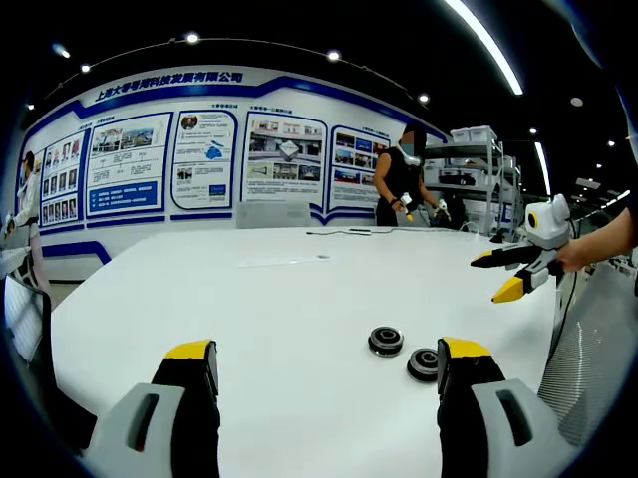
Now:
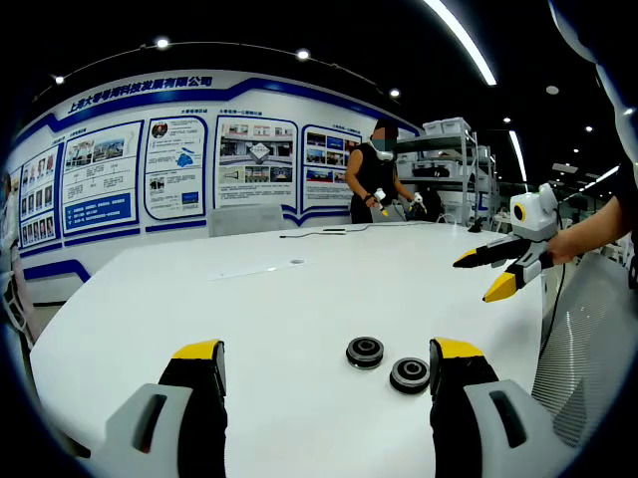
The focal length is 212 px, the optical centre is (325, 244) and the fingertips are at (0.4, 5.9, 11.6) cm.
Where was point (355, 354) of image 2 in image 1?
[377, 341]
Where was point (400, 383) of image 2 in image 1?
[417, 371]
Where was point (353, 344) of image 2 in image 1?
[375, 332]
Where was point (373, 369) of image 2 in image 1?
[392, 357]
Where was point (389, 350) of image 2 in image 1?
[408, 340]
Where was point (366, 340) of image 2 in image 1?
[387, 329]
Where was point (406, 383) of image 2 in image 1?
[423, 371]
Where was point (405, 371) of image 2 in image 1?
[422, 360]
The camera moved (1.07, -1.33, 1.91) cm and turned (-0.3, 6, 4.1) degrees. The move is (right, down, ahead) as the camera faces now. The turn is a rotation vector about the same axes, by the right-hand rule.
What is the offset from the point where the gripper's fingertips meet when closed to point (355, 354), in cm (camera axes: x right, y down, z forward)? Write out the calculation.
In image 1: (377, 341)
Lens distortion: too large to triangulate
Estimated depth ≈ 20.7 cm
Right of the camera ≈ 3.2 cm
Down from the camera ≈ 11.9 cm
From the fingertips = (right, down, depth) - fingertips = (3.2, 11.9, 20.7) - (0.4, 5.9, 11.6) = (2.8, 6.0, 9.1) cm
Between the fingers? no
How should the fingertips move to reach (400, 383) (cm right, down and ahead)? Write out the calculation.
In image 1: (417, 371)
Lens distortion: too large to triangulate
Estimated depth ≈ 16.3 cm
Right of the camera ≈ 7.2 cm
Down from the camera ≈ 13.5 cm
From the fingertips = (right, down, depth) - fingertips = (7.2, 13.5, 16.3) - (0.4, 5.9, 11.6) = (6.8, 7.6, 4.7) cm
Between the fingers? no
